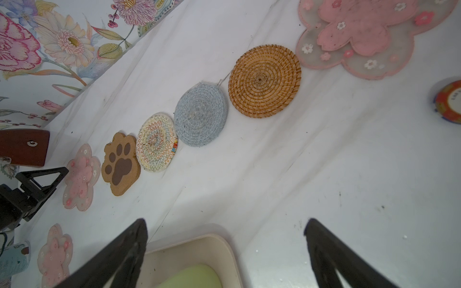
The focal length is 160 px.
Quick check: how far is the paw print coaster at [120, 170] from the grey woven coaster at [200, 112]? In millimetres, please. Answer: Approx. 219 millimetres.
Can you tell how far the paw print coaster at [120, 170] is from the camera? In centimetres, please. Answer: Approx. 34.3 centimetres.
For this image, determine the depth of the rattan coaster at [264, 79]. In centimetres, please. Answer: Approx. 23.9 centimetres.
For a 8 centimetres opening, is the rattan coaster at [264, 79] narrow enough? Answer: No.
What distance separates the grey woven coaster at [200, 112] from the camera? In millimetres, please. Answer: Approx. 278 millimetres.
